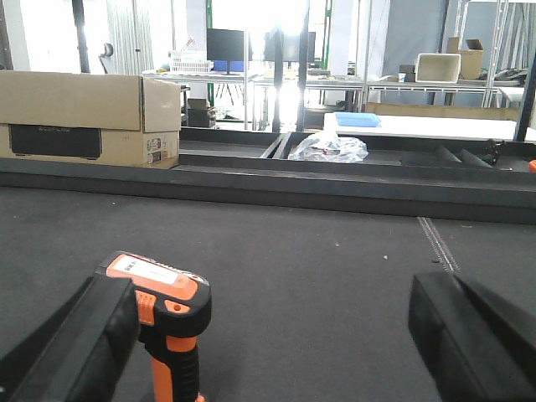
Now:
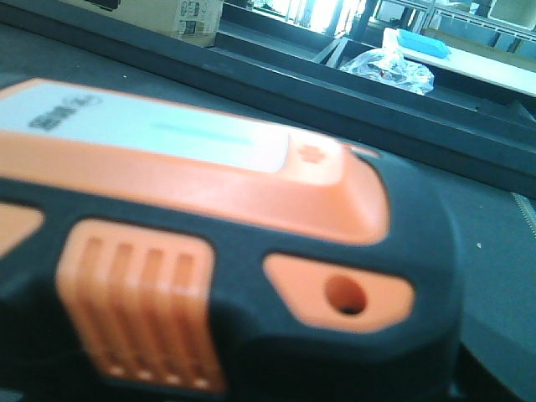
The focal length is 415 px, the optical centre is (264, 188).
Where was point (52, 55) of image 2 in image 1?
[57, 201]
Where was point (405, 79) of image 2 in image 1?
[340, 152]
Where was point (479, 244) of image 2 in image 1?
[385, 256]
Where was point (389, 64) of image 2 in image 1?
[325, 144]
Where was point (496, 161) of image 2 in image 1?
[396, 197]
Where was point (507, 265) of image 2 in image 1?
[405, 266]
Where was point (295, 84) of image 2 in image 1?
[240, 178]
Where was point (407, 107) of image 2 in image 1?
[336, 174]
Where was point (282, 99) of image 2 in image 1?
[233, 190]
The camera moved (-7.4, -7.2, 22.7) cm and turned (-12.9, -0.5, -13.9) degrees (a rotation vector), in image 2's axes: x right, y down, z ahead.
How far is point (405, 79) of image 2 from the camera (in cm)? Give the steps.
In image 1: (340, 152)
Lens distortion: small
Corrected for the turn = (340, 152) rotated by (12.9, 0.5, 13.9) degrees = (365, 76)
Parallax in x = 365 − 405 = -40 px
Pixels from centre = 365 − 264 = 101 px
Depth = (focal length × move right − pixels from centre × move ahead) / parallax = (415 × (-7.4) − 101 × 22.7) / (-40) = (-3071 − 2292.7) / (-40) = -5363.7 / (-40) = 134.1 cm
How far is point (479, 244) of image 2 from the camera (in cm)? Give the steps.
In image 1: (385, 256)
Lens distortion: small
Corrected for the turn = (385, 256) rotated by (12.9, 0.5, 13.9) degrees = (378, 190)
Parallax in x = 378 − 479 = -101 px
Pixels from centre = 378 − 264 = 114 px
Depth = (focal length × move right − pixels from centre × move ahead) / parallax = (415 × (-7.4) − 114 × 22.7) / (-101) = (-3071 − 2587.8) / (-101) = -5658.8 / (-101) = 56.0 cm
